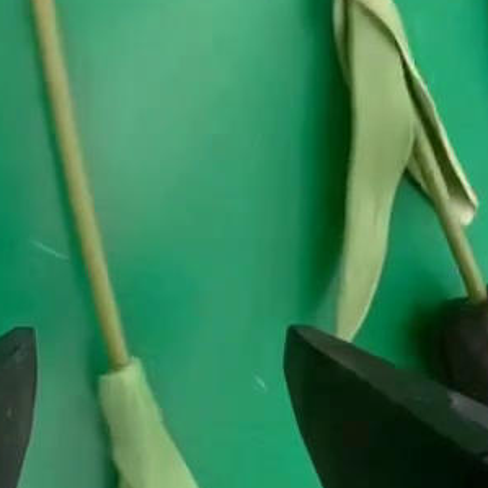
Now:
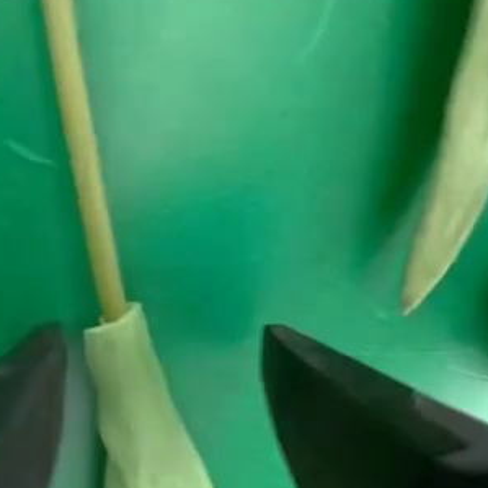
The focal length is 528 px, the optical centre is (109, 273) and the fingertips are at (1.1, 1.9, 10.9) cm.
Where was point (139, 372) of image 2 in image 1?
[143, 411]
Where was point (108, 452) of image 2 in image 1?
[121, 475]
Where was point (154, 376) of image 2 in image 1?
[154, 415]
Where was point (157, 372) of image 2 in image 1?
[156, 413]
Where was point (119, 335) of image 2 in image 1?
[126, 381]
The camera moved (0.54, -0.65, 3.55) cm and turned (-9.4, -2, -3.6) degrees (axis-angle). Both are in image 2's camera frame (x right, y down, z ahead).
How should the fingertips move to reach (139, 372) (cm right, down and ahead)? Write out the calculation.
Same point in image 1: (143, 411)
Lens distortion: small
Without the rotation = (143, 411) rotated by (9.4, 2, 3.6) degrees = (154, 324)
Shift in y = 324 - 372 = -48 px
Pixels from centre = 324 - 273 = 51 px
Depth = (focal length × move down - pixels from centre × move ahead) / shift = (528 × (-0.65) - 51 × 3.55) / (-48) = (-343.2 - 181.05) / (-48) = -524.25 / (-48) = 10.9 cm
Right of the camera = (x - centre x) × depth / focal length = (139 - 109) × 10.9 / 528 = 0.6 cm
Down from the camera = (y - centre y) × depth / focal length = (372 - 273) × 10.9 / 528 = 2.0 cm
From the fingertips = (right, down, depth) - fingertips = (0.6, 2.0, 10.9) - (1.1, 1.9, 10.9) = (-0.5, 0.1, 0.0) cm
Between the fingers? yes
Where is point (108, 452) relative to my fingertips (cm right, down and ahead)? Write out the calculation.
Same point in image 1: (121, 475)
Lens distortion: small
Without the rotation = (121, 475) rotated by (9.4, 2, 3.6) degrees = (129, 382)
Shift in y = 382 - 452 = -70 px
Pixels from centre = 382 - 273 = 109 px
Depth = (focal length × move down - pixels from centre × move ahead) / shift = (528 × (-0.65) - 109 × 3.55) / (-70) = (-343.2 - 386.95) / (-70) = -730.15 / (-70) = 10.4 cm
Right of the camera = (x - centre x) × depth / focal length = (108 - 109) × 10.4 / 528 = 0.0 cm
Down from the camera = (y - centre y) × depth / focal length = (452 - 273) × 10.4 / 528 = 3.5 cm
From the fingertips = (right, down, depth) - fingertips = (0.0, 3.5, 10.4) - (1.1, 1.9, 10.9) = (-1.1, 1.6, -0.5) cm
Between the fingers? maybe
